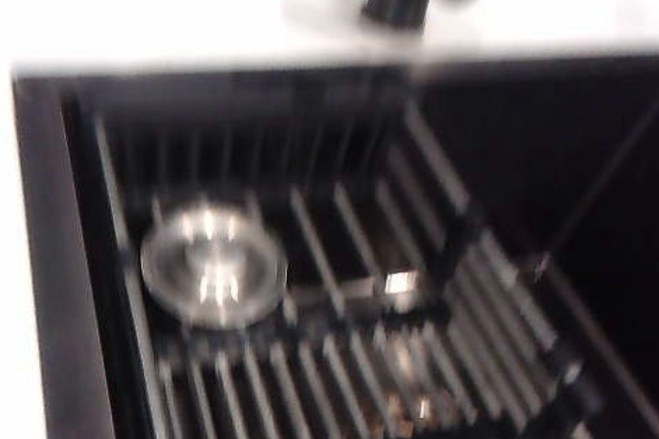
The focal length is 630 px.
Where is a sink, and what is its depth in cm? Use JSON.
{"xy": [619, 168], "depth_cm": 53.0}
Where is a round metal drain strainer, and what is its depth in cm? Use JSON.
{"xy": [214, 263], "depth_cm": 36.6}
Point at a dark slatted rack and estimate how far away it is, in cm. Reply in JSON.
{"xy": [354, 379], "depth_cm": 35.9}
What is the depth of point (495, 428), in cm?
34.1
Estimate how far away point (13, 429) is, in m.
0.235
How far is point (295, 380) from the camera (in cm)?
35.3
